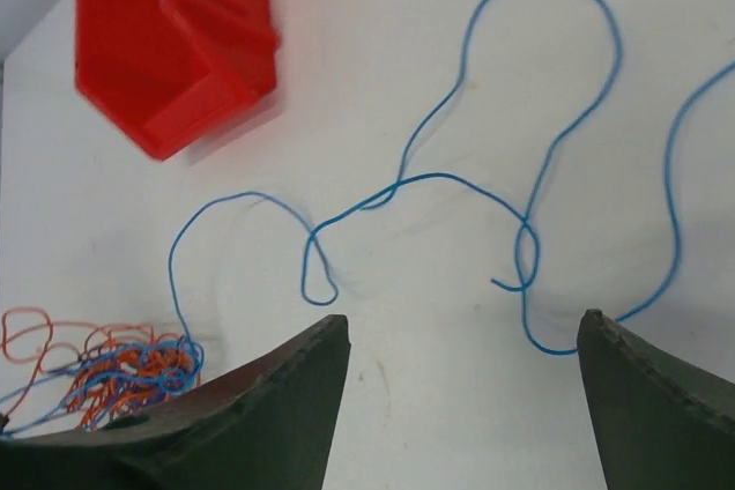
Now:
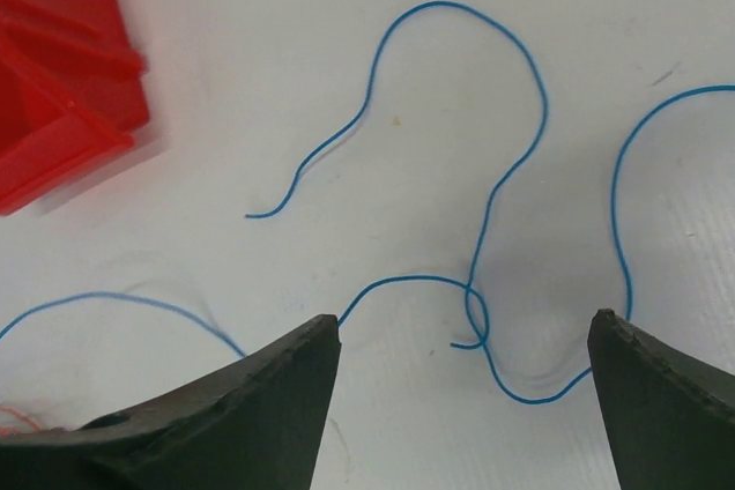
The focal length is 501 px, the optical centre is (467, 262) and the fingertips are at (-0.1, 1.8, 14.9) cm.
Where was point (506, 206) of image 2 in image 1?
[566, 157]
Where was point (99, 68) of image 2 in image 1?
[244, 39]
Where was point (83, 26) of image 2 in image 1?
[237, 3]
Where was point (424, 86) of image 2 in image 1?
[507, 51]
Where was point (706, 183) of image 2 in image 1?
out of view
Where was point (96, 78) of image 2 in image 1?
[240, 47]
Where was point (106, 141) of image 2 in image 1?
[239, 99]
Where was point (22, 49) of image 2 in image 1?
[186, 16]
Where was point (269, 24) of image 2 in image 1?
[384, 3]
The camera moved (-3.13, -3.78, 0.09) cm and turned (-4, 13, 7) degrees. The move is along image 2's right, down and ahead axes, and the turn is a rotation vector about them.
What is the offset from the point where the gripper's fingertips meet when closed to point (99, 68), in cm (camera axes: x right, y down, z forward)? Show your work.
Same point in image 1: (244, 39)
Lens distortion: small
Corrected for the turn = (244, 39) rotated by (4, -13, -7) degrees = (43, -1)
Shift in y = -1 - 68 = -69 px
Pixels from centre = -1 - 262 = -263 px
Depth = (focal length · move down - pixels from centre · move ahead) / shift = (501 · (-3.78) - (-263) · 0.09) / (-69) = (-1893.78 - (-23.67)) / (-69) = -1870.11 / (-69) = 27.1 cm
Right of the camera ≈ -20.2 cm
Down from the camera ≈ -10.6 cm
From the fingertips = (right, down, depth) - fingertips = (-20.2, -10.6, 27.1) - (-0.1, 1.8, 14.9) = (-20.1, -12.4, 12.2) cm
Between the fingers? no
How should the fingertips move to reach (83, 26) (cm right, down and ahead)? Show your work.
Same point in image 1: (237, 3)
Lens distortion: small
Corrected for the turn = (237, 3) rotated by (4, -13, -7) degrees = (25, -45)
Shift in y = -45 - 26 = -71 px
Pixels from centre = -45 - 262 = -307 px
Depth = (focal length · move down - pixels from centre · move ahead) / shift = (501 · (-3.78) - (-307) · 0.09) / (-71) = (-1893.78 - (-27.63)) / (-71) = -1866.15 / (-71) = 26.3 cm
Right of the camera ≈ -20.5 cm
Down from the camera ≈ -12.5 cm
From the fingertips = (right, down, depth) - fingertips = (-20.5, -12.5, 26.3) - (-0.1, 1.8, 14.9) = (-20.4, -14.3, 11.4) cm
Between the fingers? no
